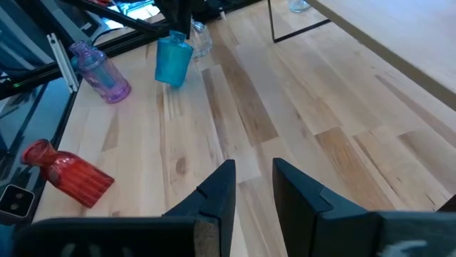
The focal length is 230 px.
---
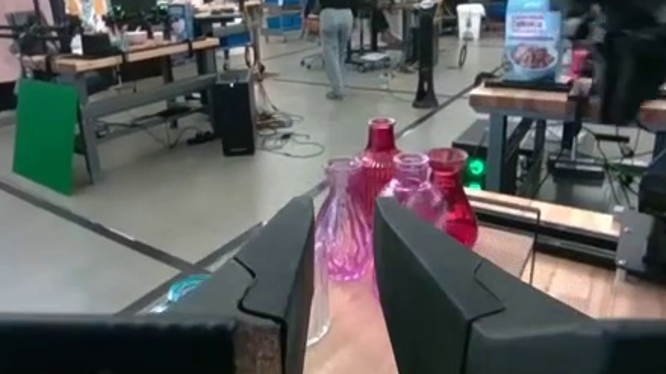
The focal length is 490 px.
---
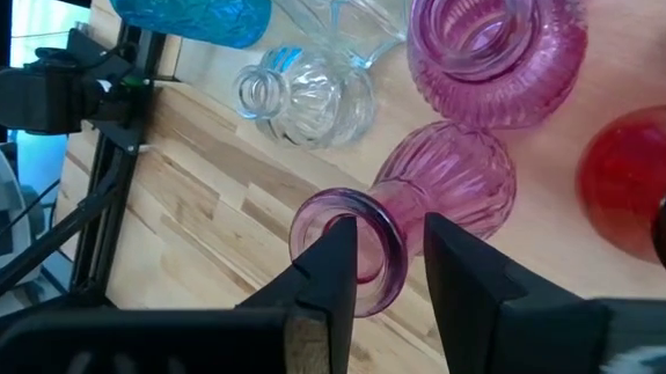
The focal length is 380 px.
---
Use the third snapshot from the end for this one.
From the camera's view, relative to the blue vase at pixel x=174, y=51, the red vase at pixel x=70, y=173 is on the left.
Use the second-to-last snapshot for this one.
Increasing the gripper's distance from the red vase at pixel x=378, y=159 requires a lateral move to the left.
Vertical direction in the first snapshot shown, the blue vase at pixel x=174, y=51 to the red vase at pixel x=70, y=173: down.
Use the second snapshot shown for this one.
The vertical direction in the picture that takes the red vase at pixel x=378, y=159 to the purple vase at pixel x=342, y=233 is down.
